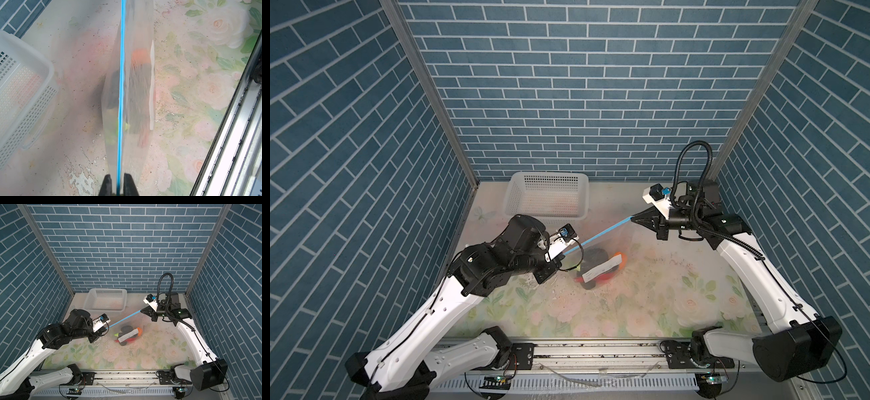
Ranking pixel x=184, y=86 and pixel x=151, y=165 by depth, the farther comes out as pixel x=184, y=86.
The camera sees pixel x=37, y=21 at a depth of 51.6 cm.
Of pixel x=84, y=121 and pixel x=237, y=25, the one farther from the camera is pixel x=237, y=25.
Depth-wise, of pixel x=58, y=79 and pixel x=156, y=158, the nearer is pixel x=156, y=158.
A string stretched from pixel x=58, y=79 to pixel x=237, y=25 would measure 56.6 cm.
